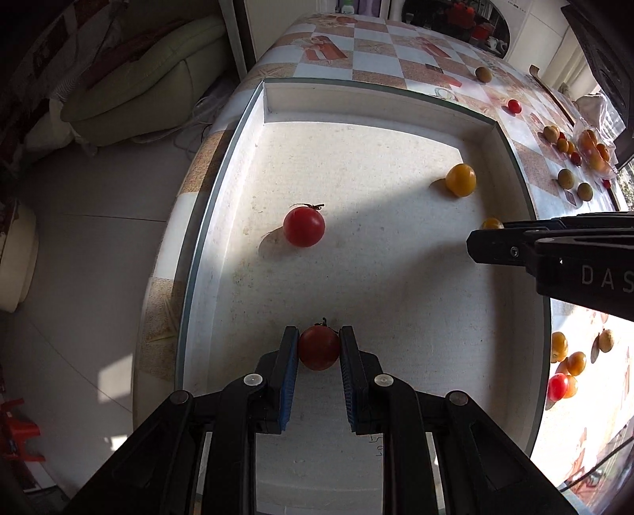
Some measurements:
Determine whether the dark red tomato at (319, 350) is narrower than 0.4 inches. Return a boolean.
false
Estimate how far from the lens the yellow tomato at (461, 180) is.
Judging by eye, the yellow tomato at (461, 180) is 5.6 inches from the camera.
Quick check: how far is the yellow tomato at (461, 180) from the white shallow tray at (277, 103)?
Measured in 3D, the distance from the yellow tomato at (461, 180) to the white shallow tray is 6.3 inches.
